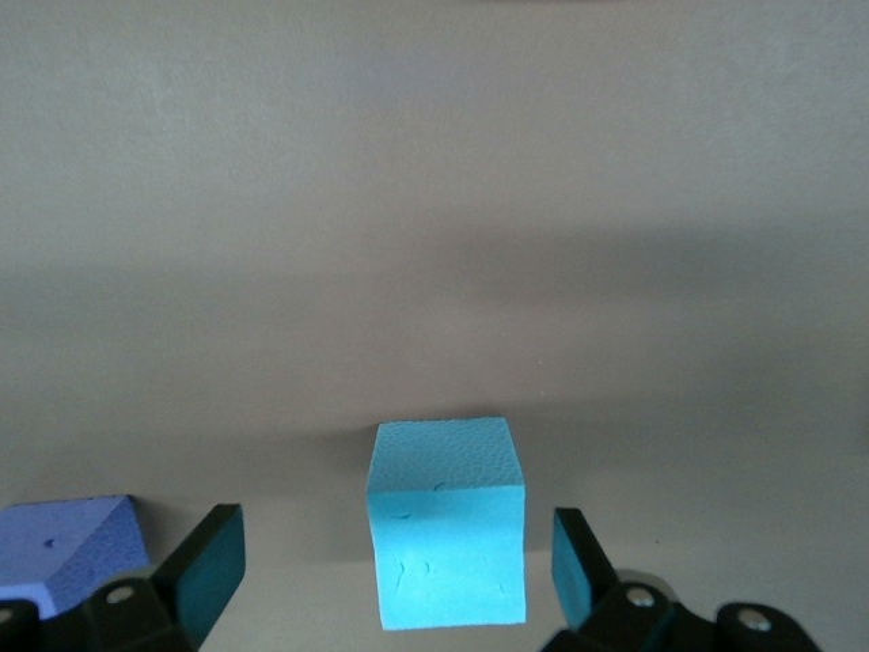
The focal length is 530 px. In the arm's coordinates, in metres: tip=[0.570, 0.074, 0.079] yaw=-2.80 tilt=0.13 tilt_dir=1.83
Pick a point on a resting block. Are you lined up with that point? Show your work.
Resting block: pixel (444, 478)
Spot straight below the gripper: (414, 412)
Error right in the picture ≈ 0.013 m
Error up in the picture ≈ -0.007 m
Picture right, in the arm's axes = (cos(yaw), sin(yaw)) = (cos(-2.80), sin(-2.80)) = (-0.942, -0.335)
Picture up, in the arm's axes = (-sin(yaw), cos(yaw)) = (0.335, -0.942)
Move = error right × picture right + error up × picture up = 0.013 × (-0.942, -0.335) + (-0.007) × (0.335, -0.942) = (-0.015, 0.002) m
Goal = tip + move = (0.570, 0.074) + (-0.015, 0.002) = (0.555, 0.076) m
Length of the move = √((-0.015)² + 0.002²) = 0.015 m
Lined up (within 0.02 m)? 0.015 < 0.02, so yes
